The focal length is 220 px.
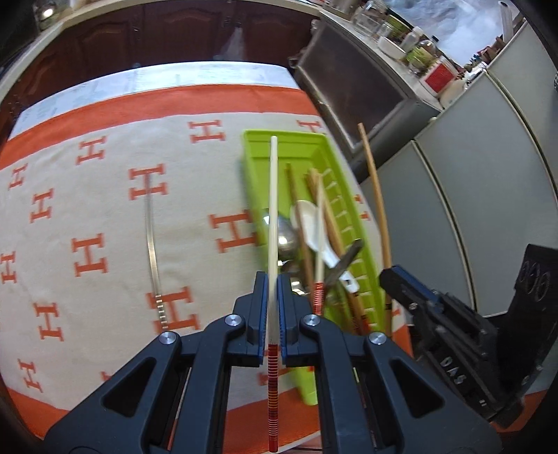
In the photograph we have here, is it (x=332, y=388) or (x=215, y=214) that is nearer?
(x=332, y=388)

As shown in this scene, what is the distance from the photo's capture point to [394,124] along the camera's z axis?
52.9cm

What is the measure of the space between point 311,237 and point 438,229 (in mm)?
467

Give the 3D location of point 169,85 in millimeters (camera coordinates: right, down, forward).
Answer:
(-184, -237, 293)

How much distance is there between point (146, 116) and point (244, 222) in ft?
0.724

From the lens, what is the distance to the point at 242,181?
0.850ft

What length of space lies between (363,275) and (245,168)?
190 millimetres

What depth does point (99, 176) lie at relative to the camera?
201mm

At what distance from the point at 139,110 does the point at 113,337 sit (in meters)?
0.308

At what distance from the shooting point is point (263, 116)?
316 mm

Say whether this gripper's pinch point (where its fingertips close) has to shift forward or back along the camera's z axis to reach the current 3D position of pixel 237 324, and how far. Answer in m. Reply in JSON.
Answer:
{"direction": "back", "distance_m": 0.054}

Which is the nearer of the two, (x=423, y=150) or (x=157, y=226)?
(x=157, y=226)

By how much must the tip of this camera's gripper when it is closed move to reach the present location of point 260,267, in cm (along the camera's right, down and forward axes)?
(-1.4, 1.7, 9.7)

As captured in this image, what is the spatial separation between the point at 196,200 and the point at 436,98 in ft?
2.731

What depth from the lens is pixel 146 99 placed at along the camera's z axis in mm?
263

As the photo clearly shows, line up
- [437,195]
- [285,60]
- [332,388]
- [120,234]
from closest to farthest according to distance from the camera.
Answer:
1. [332,388]
2. [120,234]
3. [437,195]
4. [285,60]

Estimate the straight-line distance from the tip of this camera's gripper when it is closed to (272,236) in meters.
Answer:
0.024

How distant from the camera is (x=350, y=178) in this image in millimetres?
323

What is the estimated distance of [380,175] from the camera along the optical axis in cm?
64.2

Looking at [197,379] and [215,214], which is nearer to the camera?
[197,379]

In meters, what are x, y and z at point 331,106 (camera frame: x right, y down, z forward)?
(0.230, -0.445, 0.743)

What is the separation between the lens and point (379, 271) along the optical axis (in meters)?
0.273

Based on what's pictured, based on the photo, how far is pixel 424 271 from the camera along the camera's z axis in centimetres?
51.4

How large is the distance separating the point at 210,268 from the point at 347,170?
256 millimetres

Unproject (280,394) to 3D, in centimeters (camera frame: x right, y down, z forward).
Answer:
(0.7, 19.0, 17.5)

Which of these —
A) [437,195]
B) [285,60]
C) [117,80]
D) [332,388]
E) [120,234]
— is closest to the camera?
[332,388]

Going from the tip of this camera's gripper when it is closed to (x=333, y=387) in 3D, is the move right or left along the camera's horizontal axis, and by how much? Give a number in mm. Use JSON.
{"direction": "right", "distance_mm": 18}
